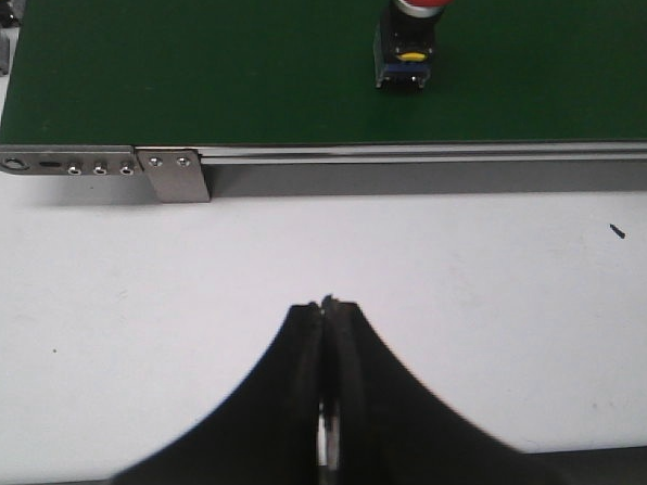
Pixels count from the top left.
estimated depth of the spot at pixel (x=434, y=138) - 12 in
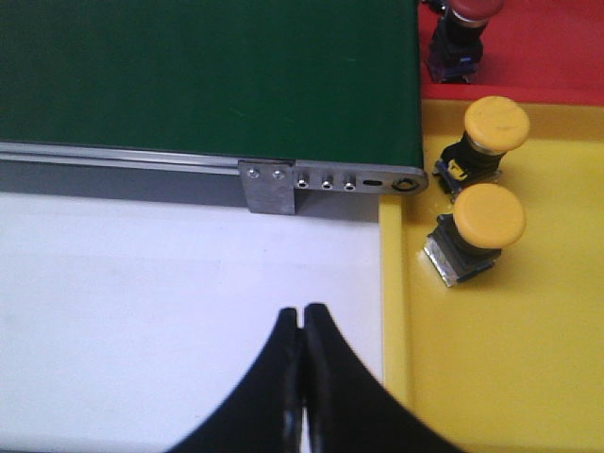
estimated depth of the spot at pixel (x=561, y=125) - 14 in
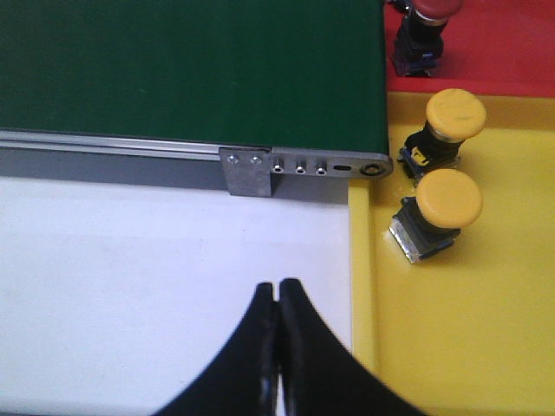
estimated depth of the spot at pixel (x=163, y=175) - 14 in
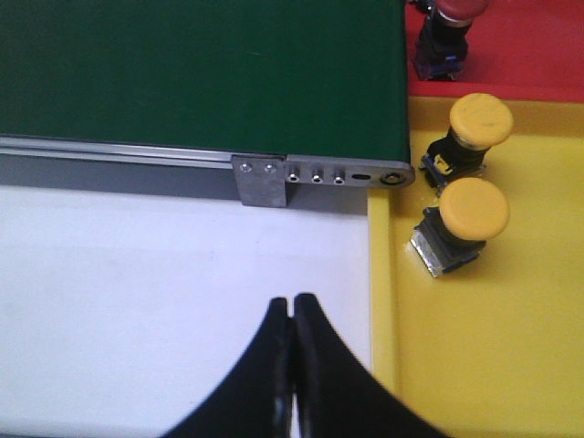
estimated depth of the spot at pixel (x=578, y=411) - 11 in
